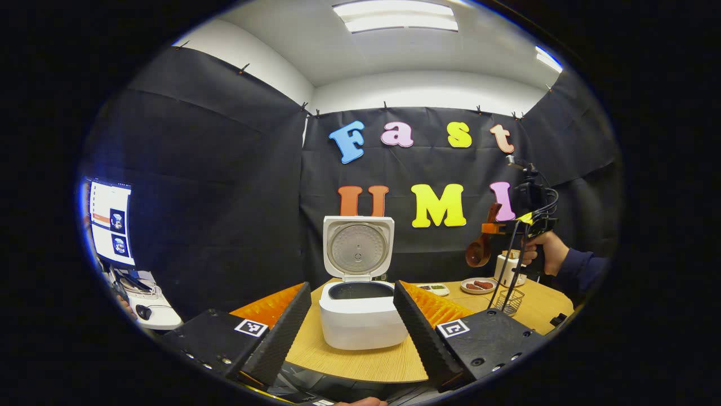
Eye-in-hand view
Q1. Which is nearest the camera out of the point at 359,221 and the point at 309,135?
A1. the point at 359,221

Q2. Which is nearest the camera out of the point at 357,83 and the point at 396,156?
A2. the point at 396,156

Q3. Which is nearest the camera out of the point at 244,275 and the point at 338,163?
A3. the point at 244,275

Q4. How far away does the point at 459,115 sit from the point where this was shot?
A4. 1.066 m

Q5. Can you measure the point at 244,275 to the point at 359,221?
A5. 0.709 m

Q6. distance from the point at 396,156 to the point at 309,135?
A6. 0.674 m

